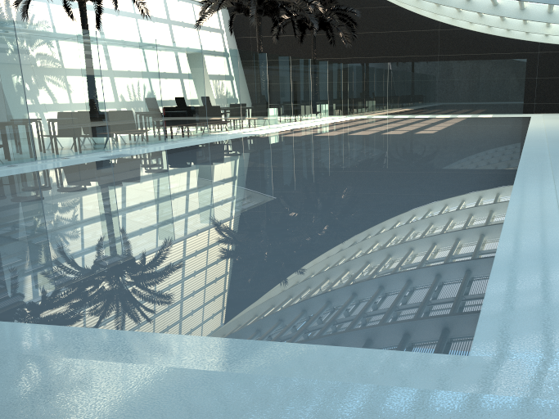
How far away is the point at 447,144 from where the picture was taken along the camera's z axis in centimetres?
1847

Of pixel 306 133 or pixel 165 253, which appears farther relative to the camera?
pixel 306 133

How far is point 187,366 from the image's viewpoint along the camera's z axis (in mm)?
3488

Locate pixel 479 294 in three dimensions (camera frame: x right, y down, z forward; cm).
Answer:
(133, 55, 467)

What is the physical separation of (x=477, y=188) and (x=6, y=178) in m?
7.87

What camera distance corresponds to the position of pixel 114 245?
672cm

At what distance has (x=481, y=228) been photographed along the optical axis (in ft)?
23.0

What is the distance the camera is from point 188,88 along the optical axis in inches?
879

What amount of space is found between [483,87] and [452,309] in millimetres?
35637

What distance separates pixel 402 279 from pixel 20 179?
30.1 feet

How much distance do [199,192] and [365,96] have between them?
101 feet

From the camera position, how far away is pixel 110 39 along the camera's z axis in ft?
60.6

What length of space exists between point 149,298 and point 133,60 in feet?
50.6

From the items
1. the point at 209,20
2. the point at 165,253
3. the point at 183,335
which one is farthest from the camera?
the point at 209,20

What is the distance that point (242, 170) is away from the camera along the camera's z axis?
43.3ft

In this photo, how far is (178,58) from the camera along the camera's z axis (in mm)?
21727

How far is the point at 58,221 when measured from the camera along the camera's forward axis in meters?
8.19

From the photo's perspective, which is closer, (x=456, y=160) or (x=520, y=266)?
(x=520, y=266)

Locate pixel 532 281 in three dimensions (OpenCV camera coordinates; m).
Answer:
(1.76, 0.49, 4.87)

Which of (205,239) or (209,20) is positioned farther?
(209,20)

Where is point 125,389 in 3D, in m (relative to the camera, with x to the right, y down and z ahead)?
(-0.70, 0.80, 3.18)

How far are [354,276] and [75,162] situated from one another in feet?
37.6

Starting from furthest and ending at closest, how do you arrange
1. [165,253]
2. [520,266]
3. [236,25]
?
[236,25], [165,253], [520,266]
